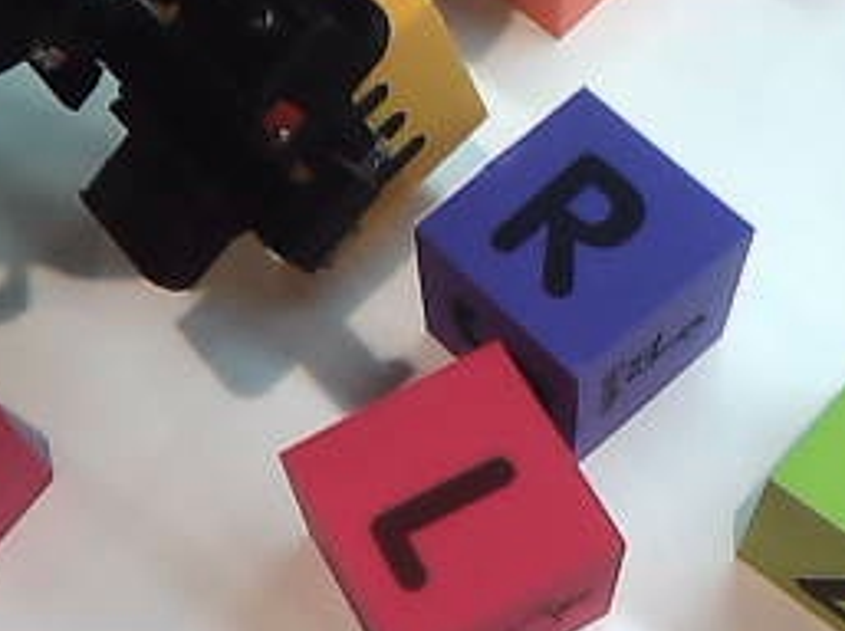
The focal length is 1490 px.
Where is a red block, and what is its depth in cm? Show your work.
Location: (458, 527)
Opposite edges: (343, 589), (574, 463)
Size in the image = √((574 − 343)² + (589 − 463)²) = 263 px
True size ≈ 5.1 cm
Distance from the camera = focal length × true size ÷ size in the image = 1490 × 5.1 ÷ 263 = 28.9 cm
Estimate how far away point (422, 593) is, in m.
0.28
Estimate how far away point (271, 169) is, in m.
0.23
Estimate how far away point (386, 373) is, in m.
0.36
